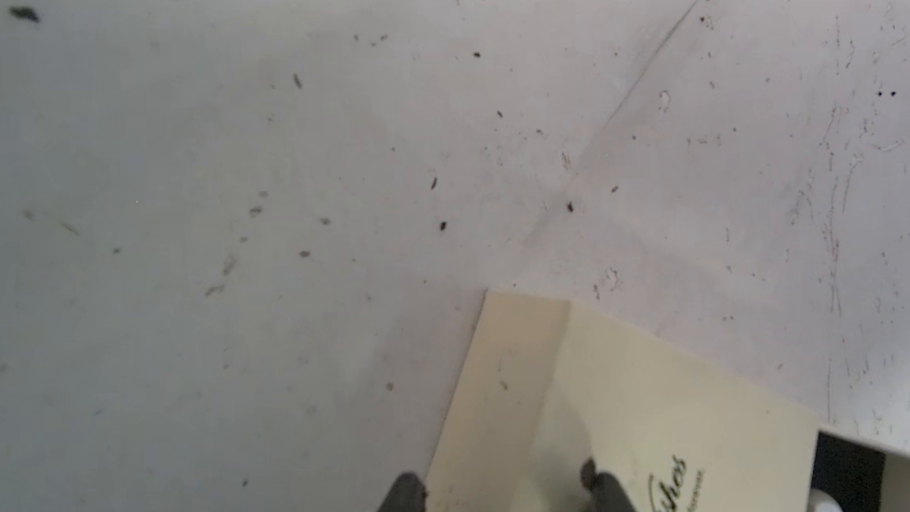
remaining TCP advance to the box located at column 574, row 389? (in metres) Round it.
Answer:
0.01
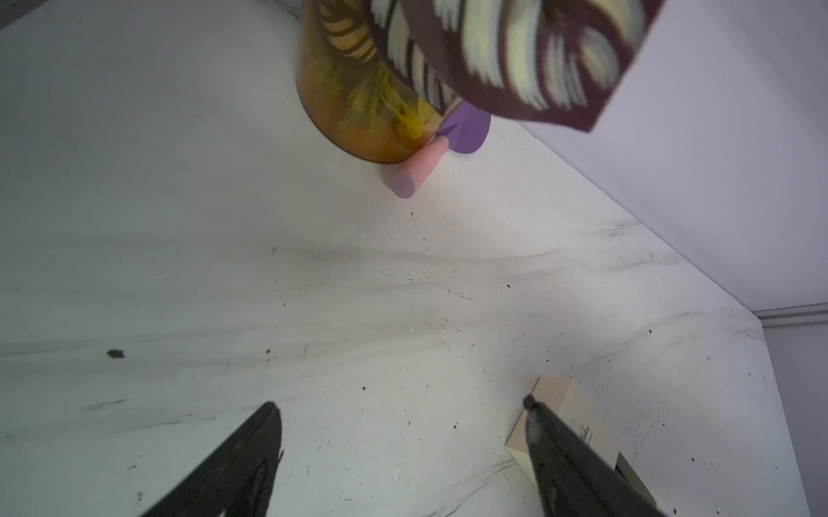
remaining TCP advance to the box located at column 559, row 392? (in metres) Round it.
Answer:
0.12
